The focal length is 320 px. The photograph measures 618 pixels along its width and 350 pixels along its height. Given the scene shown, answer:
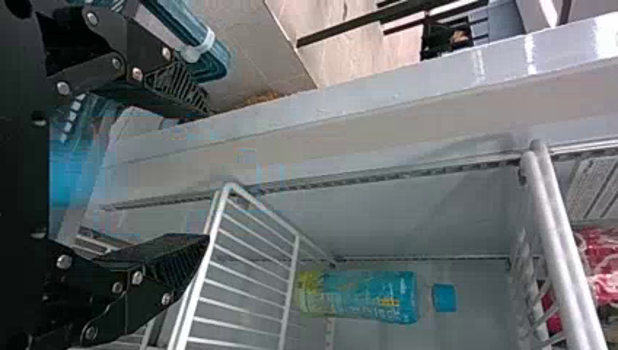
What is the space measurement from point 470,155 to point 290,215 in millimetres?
235

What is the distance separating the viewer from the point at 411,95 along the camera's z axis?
22.2 cm

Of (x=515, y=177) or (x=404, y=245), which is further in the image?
(x=404, y=245)

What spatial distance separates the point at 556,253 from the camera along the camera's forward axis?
179mm

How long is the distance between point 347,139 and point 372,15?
939 millimetres

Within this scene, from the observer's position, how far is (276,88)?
125.1 centimetres

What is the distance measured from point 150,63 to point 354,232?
37.3cm

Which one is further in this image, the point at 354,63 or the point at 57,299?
the point at 354,63

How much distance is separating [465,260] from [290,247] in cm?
28.6

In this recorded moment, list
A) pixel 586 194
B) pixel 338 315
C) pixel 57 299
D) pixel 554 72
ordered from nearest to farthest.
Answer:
pixel 57 299 < pixel 554 72 < pixel 586 194 < pixel 338 315

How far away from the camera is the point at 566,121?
8.57 inches

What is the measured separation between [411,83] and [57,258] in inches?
8.56

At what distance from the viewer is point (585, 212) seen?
1.066ft

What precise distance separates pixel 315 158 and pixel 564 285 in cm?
20.1

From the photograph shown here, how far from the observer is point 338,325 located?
0.558 meters

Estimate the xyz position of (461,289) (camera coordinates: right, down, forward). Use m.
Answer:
(0.235, 0.185, 0.502)

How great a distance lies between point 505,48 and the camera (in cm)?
20.6

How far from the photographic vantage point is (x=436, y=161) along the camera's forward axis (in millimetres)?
278

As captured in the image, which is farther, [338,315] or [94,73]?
[338,315]

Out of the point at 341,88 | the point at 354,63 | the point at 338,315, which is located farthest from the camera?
the point at 354,63

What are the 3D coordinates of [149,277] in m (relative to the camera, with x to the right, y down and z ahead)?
(-0.068, 0.043, 0.131)

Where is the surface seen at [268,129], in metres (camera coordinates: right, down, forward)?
(-0.039, -0.039, 0.274)

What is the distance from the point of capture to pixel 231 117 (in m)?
0.306
